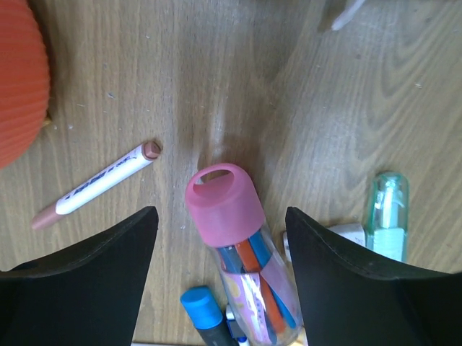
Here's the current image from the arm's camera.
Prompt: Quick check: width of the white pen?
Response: 0.013m

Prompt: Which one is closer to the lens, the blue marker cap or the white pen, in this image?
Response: the white pen

